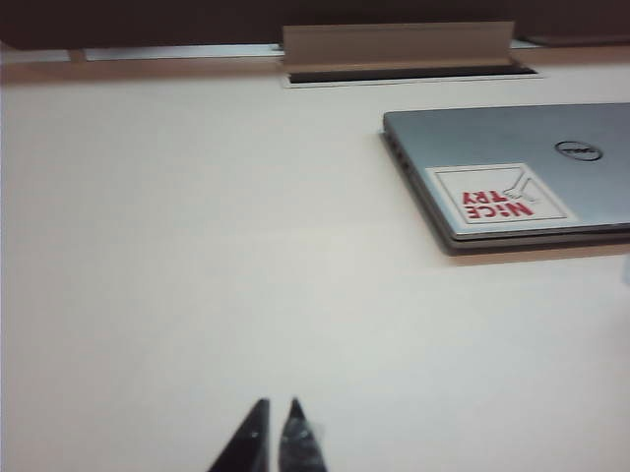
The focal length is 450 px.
Distance of the laptop at 506,176 from the lens?
(1) 382 millimetres
(2) 609 millimetres
(3) 972 millimetres
(1) 382 millimetres
Is the laptop at 506,176 left or right of the robot hand?
(1) left
(2) right
(2) right
